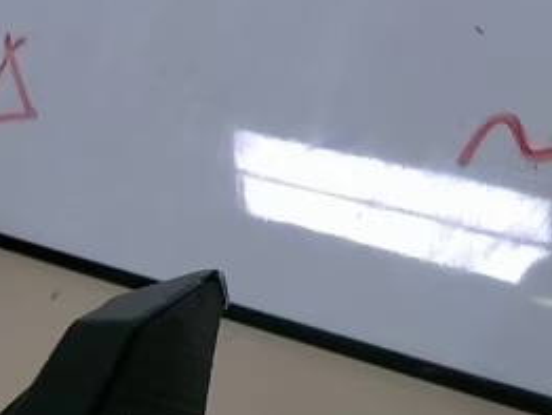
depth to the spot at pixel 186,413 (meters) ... 0.091
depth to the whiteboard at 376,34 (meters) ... 0.244
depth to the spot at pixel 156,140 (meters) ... 0.273
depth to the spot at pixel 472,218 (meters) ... 0.216
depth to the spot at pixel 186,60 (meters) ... 0.275
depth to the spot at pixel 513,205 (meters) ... 0.212
